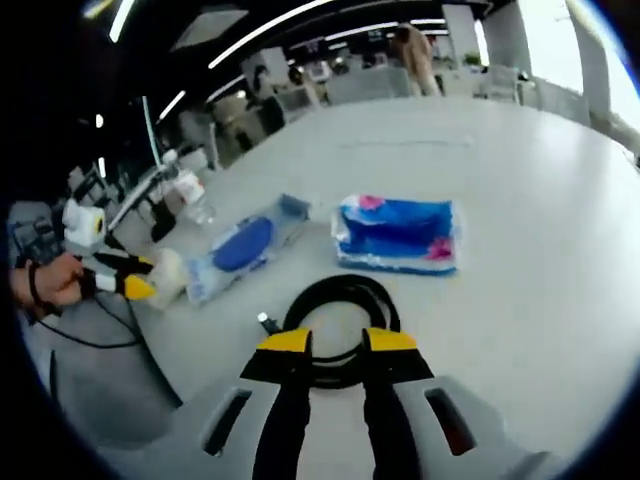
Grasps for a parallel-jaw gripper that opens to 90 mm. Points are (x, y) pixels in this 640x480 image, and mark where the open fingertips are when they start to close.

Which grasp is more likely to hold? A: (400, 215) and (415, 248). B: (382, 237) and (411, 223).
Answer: A

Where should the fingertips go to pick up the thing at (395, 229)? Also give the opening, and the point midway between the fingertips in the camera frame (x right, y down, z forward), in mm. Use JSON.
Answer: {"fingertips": [[385, 215], [391, 250]], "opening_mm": 54, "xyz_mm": [63, -4, 225]}

